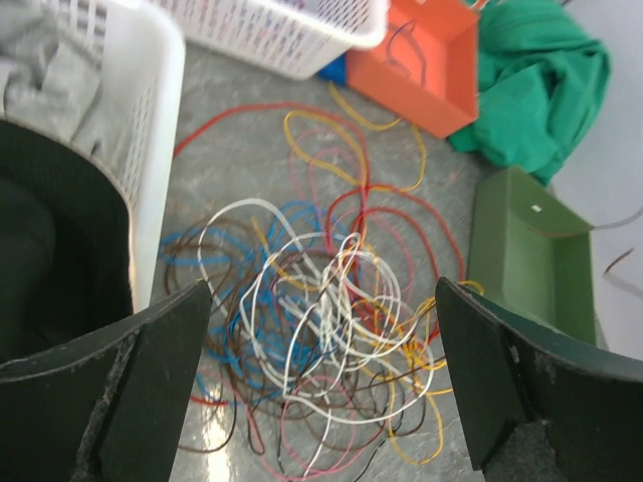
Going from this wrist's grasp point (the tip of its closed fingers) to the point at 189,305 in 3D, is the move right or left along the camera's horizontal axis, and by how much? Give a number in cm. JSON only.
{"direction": "left", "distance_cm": 4.3}

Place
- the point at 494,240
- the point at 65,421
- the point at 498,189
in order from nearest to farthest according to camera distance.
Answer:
1. the point at 65,421
2. the point at 494,240
3. the point at 498,189

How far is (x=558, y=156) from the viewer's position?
59.9cm

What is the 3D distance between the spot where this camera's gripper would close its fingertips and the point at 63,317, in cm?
11.3

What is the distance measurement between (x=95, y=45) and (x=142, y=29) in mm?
37

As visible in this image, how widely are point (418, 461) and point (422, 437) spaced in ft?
0.074

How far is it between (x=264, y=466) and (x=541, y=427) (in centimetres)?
28.7

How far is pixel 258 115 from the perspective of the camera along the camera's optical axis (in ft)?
1.354

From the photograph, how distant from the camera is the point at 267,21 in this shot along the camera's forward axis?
0.333 metres

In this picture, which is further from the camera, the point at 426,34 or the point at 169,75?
the point at 426,34

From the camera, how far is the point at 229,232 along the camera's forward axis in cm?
35.6

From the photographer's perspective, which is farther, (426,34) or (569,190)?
(569,190)

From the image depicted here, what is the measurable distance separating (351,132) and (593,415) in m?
0.444

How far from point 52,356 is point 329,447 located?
0.309m

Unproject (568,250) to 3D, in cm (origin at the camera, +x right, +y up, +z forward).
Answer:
(37.0, -1.2, 59.9)

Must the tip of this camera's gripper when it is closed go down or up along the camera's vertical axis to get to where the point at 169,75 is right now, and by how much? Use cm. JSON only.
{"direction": "up", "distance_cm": 12.8}

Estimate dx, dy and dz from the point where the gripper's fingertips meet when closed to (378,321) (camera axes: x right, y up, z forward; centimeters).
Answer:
(5.4, -6.3, 25.8)

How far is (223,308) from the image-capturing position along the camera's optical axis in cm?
33.2

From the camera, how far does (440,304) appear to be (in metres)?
0.145

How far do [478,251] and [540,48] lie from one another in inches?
12.39

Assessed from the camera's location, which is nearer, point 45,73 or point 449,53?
point 45,73

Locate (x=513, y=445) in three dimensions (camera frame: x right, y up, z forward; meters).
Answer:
(0.043, -0.046, 0.089)

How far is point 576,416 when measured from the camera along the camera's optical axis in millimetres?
67

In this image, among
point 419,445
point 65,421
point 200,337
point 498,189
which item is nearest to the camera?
point 65,421

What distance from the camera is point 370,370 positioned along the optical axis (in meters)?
0.387

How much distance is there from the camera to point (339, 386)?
0.364 m

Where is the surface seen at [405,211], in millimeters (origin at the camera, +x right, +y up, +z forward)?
(95, 38, 481)
